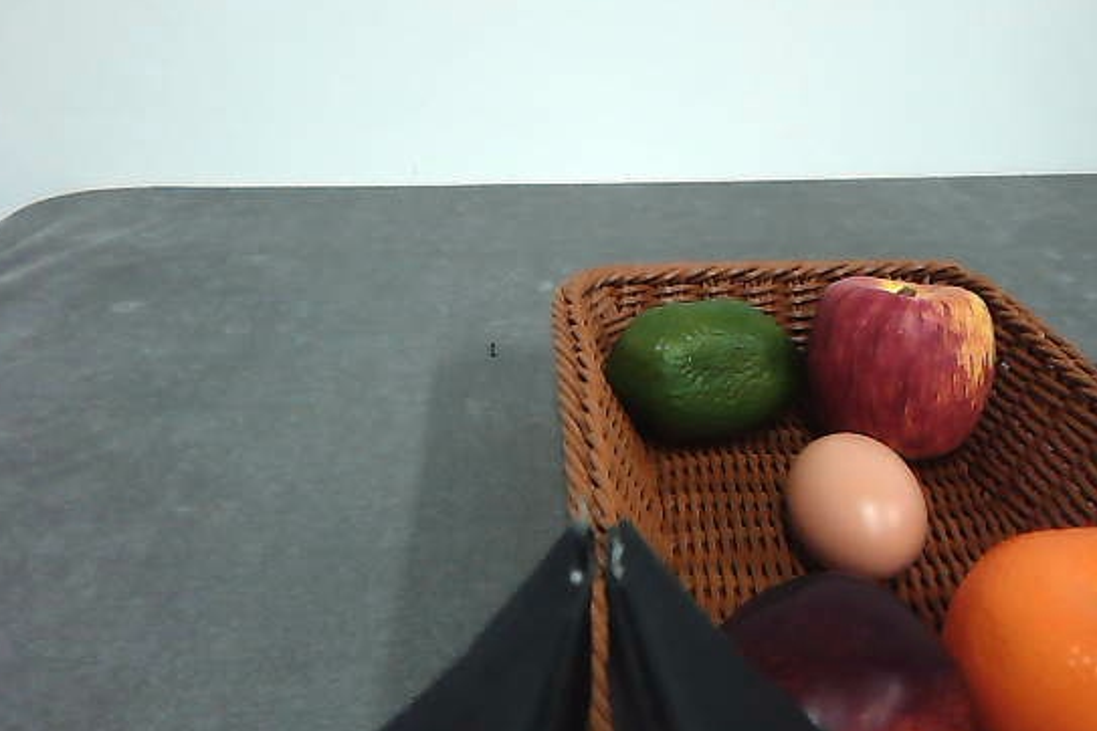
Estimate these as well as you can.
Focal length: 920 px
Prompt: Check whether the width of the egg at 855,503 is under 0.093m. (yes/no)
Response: yes

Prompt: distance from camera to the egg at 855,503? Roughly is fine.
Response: 0.30m

